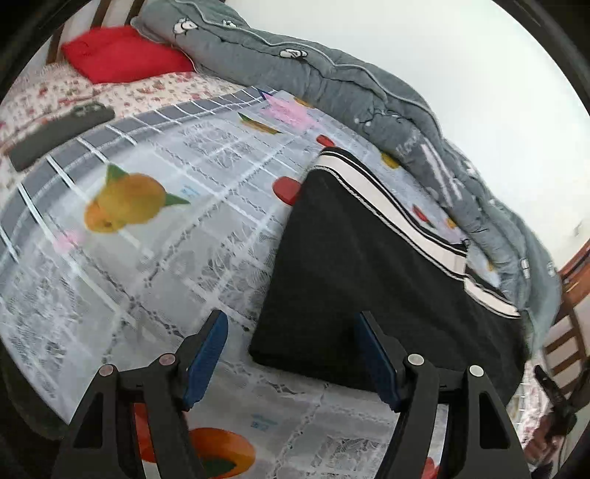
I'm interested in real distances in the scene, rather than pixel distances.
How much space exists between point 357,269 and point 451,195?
1.608 ft

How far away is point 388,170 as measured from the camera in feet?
1.513

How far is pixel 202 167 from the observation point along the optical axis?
18.6 cm

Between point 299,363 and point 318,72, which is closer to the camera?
point 299,363

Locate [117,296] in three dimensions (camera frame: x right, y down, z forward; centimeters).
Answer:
(-9.7, 2.4, 9.8)

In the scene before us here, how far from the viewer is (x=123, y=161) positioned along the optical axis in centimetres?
14.5

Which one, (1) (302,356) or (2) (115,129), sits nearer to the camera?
(1) (302,356)

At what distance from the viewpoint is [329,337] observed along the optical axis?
0.132 meters

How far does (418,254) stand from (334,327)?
0.171 metres

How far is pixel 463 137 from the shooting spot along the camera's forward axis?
1.891 ft

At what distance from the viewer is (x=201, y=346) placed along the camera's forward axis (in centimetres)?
8.1

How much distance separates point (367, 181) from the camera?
0.252 metres

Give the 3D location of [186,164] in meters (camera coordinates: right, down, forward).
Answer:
(-0.095, -0.082, 0.179)

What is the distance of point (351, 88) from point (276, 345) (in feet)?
1.984

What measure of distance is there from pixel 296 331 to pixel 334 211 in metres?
0.119

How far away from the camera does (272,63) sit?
0.413 m

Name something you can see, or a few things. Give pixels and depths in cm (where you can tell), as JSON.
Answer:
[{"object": "wooden chair", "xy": [568, 332]}, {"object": "red pillow", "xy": [122, 52]}, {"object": "fruit-print sheet", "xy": [148, 228], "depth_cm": 12.8}, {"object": "black pants", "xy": [361, 280], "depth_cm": 17.1}]
